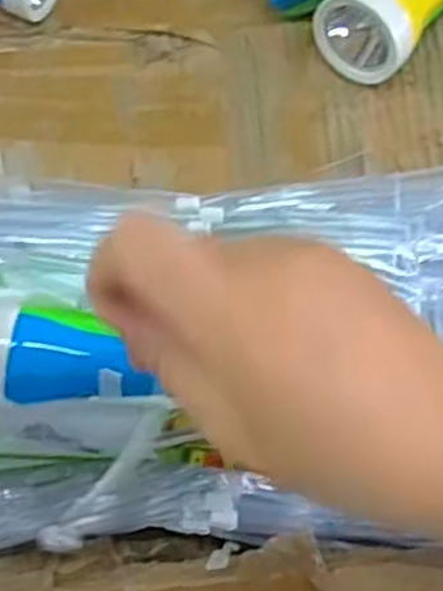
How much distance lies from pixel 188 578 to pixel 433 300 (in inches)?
6.64

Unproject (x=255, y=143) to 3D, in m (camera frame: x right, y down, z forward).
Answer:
(0.019, -0.083, 0.440)

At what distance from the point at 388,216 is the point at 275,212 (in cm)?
5.4

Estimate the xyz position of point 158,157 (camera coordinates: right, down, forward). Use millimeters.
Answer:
(-34, -75, 443)

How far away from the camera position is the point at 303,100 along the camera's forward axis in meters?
0.452

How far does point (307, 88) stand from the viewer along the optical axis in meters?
0.454

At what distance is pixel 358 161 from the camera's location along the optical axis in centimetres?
43.3

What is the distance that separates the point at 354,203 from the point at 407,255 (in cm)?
3.5

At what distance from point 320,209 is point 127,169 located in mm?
119

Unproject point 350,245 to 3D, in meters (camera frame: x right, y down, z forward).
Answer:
(0.061, -0.024, 0.380)

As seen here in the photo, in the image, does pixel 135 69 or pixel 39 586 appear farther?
pixel 135 69

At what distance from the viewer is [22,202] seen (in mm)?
399

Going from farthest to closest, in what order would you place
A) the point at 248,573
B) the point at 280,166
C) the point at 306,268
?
the point at 280,166
the point at 248,573
the point at 306,268

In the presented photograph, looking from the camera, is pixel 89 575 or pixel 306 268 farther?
pixel 89 575

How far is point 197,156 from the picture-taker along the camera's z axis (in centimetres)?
44.1

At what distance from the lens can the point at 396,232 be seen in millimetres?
380

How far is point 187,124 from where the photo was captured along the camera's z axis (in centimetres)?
45.0

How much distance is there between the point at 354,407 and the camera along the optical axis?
218mm

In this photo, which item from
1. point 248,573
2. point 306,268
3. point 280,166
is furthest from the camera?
point 280,166

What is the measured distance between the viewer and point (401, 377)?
0.222 m

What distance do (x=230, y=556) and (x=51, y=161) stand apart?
236 mm
